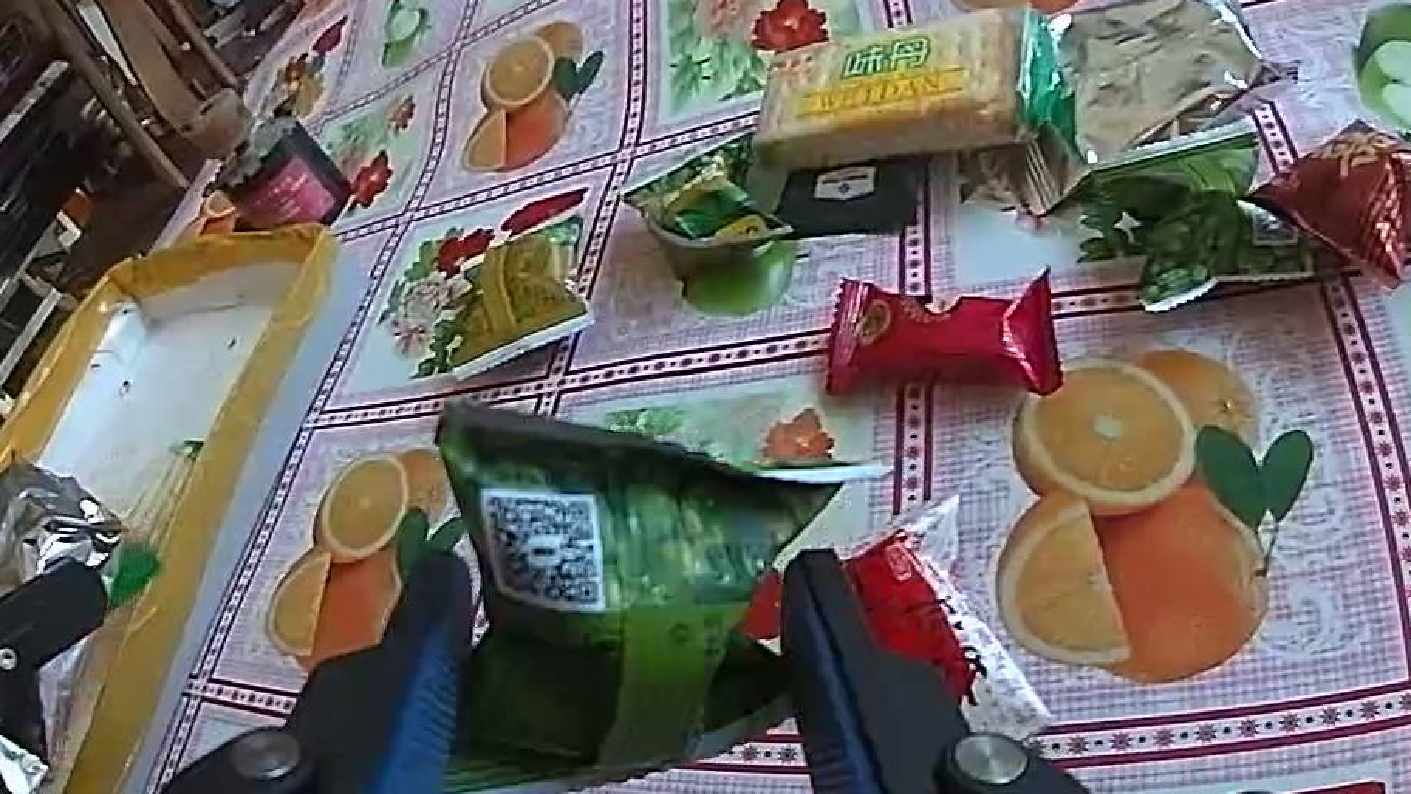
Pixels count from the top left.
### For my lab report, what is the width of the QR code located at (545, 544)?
Something like 1.3 cm.

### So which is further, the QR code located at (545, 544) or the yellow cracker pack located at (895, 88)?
The yellow cracker pack, by depth.

